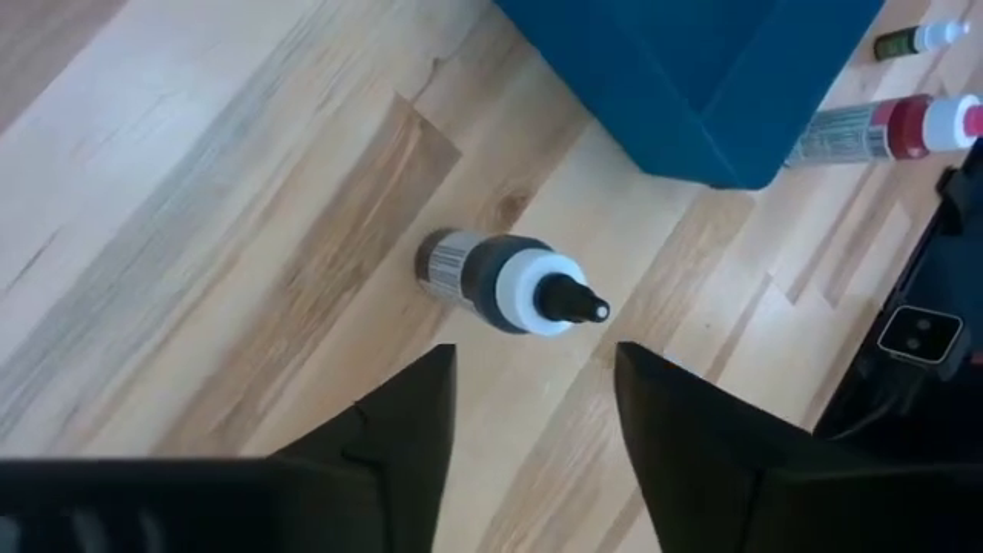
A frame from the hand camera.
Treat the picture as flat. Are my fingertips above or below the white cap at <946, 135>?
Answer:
Below
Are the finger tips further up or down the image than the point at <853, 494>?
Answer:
Up
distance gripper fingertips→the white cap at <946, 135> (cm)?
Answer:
Roughly 28.4 centimetres
